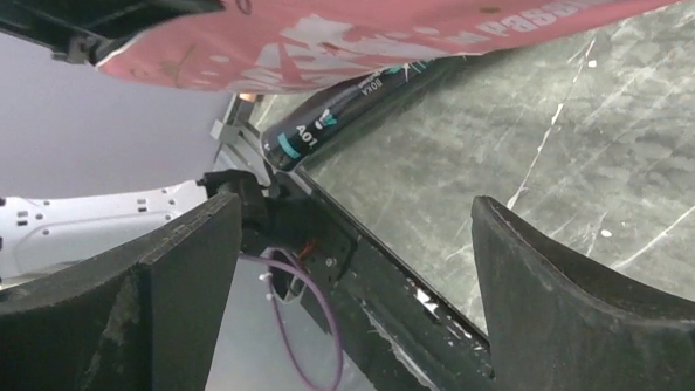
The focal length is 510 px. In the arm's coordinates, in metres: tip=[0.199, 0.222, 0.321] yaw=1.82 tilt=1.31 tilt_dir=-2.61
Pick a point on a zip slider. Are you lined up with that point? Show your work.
Zip slider: pixel (242, 0)
Where the gripper would land if lowered vertically: (691, 263)
Error right in the picture ≈ -0.088 m
Error up in the picture ≈ 0.112 m
Picture right, in the arm's axes = (cos(yaw), sin(yaw)) = (cos(1.82), sin(1.82)) = (-0.247, 0.969)
Picture up, in the arm's axes = (-sin(yaw), cos(yaw)) = (-0.969, -0.247)
Move = error right · picture right + error up · picture up = -0.088 · (-0.247, 0.969) + 0.112 · (-0.969, -0.247) = (-0.087, -0.113) m
New position = tip + move = (0.199, 0.222) + (-0.087, -0.113) = (0.112, 0.109) m
Length of the move = √((-0.087)² + (-0.113)²) = 0.143 m
Lined up (within 0.02 m)? 0.143 ≥ 0.02, so no
